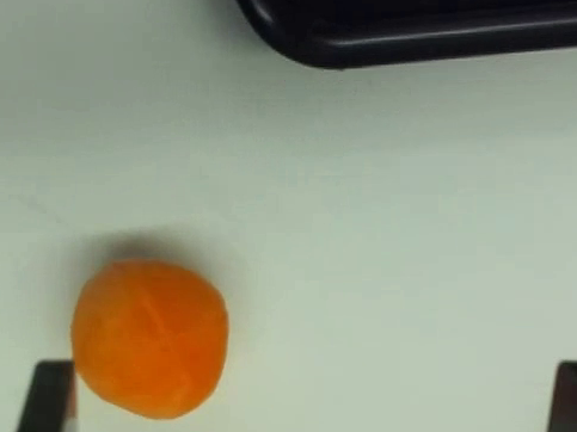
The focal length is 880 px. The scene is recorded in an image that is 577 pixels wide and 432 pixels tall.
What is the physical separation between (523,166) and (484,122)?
0.89 inches

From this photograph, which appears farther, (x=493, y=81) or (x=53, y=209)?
(x=493, y=81)

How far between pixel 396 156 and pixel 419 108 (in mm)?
19

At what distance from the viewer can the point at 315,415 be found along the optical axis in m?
0.344

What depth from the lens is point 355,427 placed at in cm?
34.7

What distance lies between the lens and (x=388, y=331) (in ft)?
1.133

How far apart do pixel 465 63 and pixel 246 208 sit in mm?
94

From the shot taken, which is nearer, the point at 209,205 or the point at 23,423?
the point at 23,423

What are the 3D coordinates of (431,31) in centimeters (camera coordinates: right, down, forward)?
(4.5, -6.0, 30.4)

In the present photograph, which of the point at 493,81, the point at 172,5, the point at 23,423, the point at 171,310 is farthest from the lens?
the point at 493,81

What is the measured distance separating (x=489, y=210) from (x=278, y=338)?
0.300 feet

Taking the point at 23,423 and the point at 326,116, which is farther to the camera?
the point at 326,116

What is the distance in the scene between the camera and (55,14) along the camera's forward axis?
311 millimetres

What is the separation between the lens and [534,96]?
344mm

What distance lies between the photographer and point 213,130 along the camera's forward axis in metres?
0.325

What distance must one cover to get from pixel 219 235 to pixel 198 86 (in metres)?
0.055

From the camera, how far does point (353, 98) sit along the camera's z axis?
1.091 feet

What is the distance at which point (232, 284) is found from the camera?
333 millimetres

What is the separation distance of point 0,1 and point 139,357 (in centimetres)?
13.7

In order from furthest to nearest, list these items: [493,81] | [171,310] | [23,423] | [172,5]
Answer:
[493,81]
[172,5]
[171,310]
[23,423]

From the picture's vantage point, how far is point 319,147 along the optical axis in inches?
13.10

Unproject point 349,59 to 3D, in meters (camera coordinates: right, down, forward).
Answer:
(0.019, -0.051, 0.301)

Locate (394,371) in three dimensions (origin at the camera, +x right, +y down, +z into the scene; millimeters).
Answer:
(40, 61, 347)
